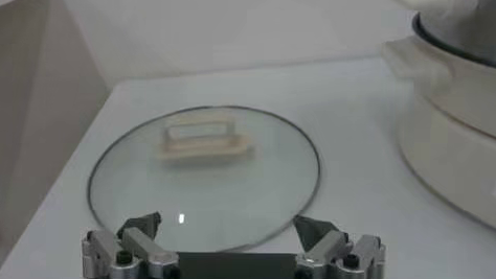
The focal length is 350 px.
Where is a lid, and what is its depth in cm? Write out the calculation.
Location: (217, 166)
Endpoints: (90, 179), (319, 179)
Size in the image = 319 - 90 = 229 px
Physical size ≈ 27.6 cm
Depth = focal length · physical size / size in the image = 350 · 27.6 / 229 = 42.2 cm
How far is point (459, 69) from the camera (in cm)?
26.6
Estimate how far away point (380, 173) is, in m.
0.377
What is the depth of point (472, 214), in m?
0.303
